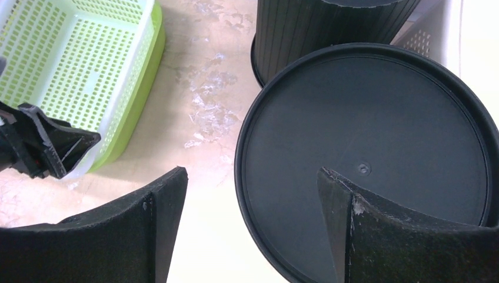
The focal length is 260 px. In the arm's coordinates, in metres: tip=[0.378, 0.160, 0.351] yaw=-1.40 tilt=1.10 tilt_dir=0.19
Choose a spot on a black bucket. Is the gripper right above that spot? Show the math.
Black bucket: pixel (364, 112)
Going straight down, the gripper lands at: (257, 180)
Error right in the picture ≈ 0.102 m
Error up in the picture ≈ 0.063 m
Picture right, in the arm's axes = (cos(yaw), sin(yaw)) = (cos(-1.40), sin(-1.40)) = (0.170, -0.985)
Picture up, in the arm's axes = (-sin(yaw), cos(yaw)) = (0.985, 0.170)
Move = error right · picture right + error up · picture up = 0.102 · (0.170, -0.985) + 0.063 · (0.985, 0.170) = (0.079, -0.090) m
New position = tip + move = (0.378, 0.160) + (0.079, -0.090) = (0.457, 0.070) m
Distance to move = √(0.079² + (-0.090)²) = 0.120 m
Lined up (within 0.02 m)? 0.120 ≥ 0.02, so no
